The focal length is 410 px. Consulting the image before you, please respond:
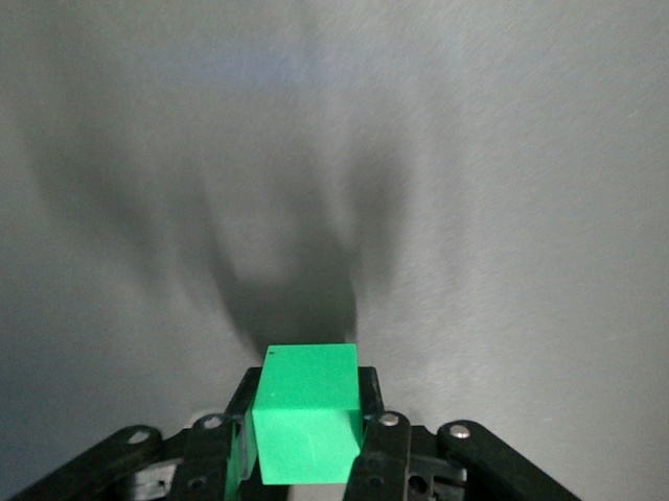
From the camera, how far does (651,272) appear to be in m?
0.16

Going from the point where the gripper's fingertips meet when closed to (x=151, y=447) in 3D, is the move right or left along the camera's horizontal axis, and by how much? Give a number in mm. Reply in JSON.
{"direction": "left", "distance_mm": 40}

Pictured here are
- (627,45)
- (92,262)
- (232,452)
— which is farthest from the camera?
(92,262)

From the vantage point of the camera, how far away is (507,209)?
0.15 metres

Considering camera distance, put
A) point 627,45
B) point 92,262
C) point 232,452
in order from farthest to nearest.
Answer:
1. point 92,262
2. point 627,45
3. point 232,452

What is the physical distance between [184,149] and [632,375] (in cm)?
21.2

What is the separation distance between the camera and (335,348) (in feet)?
0.51

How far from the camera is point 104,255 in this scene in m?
0.16

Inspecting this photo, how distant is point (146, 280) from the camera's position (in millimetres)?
168

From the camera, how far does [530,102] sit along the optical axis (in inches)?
5.56

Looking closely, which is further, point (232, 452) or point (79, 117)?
point (79, 117)

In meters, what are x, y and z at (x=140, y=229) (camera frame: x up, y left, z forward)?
(0.010, 0.078, 0.160)

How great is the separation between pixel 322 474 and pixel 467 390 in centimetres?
8.3

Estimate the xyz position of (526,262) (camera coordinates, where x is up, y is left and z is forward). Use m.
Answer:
(-0.003, -0.076, 0.162)

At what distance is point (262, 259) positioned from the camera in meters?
0.16

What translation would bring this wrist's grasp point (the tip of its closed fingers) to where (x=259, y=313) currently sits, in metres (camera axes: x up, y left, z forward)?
(0.037, 0.023, 0.008)

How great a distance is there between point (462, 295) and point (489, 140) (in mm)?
62

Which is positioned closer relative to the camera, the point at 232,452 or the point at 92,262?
the point at 232,452

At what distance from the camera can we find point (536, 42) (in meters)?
0.14

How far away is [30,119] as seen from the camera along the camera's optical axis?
0.482ft

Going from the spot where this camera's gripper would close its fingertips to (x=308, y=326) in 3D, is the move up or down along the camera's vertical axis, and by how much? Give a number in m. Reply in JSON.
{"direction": "up", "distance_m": 0.032}

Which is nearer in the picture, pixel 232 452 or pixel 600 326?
pixel 232 452

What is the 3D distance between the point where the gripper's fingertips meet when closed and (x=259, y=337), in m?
0.04

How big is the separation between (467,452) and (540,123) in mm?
113

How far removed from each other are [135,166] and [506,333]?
0.16 m

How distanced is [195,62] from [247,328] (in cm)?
10.5

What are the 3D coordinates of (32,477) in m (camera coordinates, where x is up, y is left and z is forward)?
(-0.114, 0.156, 0.207)
